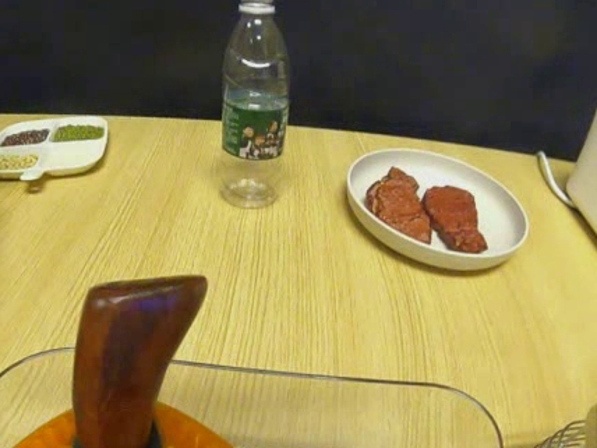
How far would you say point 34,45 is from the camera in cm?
52.9

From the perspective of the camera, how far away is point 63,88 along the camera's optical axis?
0.588 meters

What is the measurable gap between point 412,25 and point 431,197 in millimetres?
278

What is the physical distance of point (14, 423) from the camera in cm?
19.8

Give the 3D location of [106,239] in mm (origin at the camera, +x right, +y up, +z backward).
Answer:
(-172, -17, -375)

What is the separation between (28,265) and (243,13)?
31.5cm

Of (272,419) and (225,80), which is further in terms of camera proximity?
(225,80)

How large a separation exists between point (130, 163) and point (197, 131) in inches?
5.15

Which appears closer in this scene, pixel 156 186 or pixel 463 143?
pixel 156 186

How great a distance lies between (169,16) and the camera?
534 millimetres

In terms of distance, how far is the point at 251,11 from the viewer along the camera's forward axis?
0.343 meters

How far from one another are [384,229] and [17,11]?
595 millimetres

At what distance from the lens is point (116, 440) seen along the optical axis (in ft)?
0.298

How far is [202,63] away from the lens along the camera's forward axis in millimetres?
585

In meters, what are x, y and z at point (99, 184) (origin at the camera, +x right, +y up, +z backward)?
(-0.218, 0.050, -0.456)

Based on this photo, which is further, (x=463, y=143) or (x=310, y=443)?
(x=463, y=143)

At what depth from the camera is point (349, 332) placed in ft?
1.061
